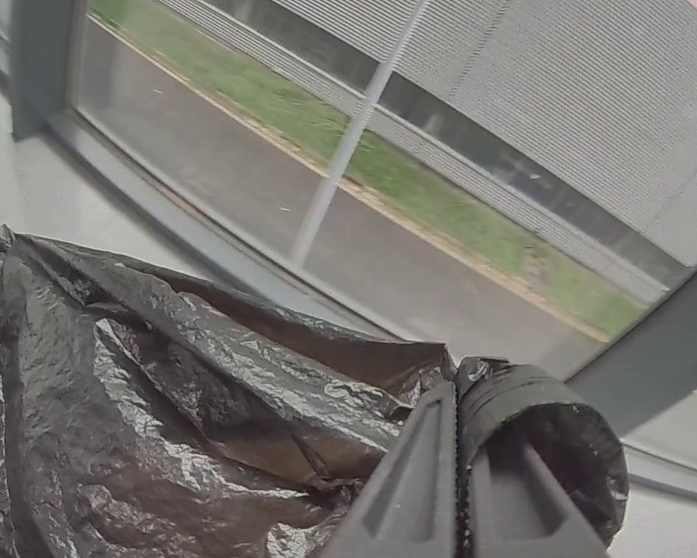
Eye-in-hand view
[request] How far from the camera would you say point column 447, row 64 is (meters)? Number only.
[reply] 0.483
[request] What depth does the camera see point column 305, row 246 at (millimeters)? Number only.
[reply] 799
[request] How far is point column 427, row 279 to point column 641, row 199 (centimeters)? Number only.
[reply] 41.8
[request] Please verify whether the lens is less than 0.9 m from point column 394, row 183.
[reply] Yes.
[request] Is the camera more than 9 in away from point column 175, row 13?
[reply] Yes.
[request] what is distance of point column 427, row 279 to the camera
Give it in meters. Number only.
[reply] 0.734
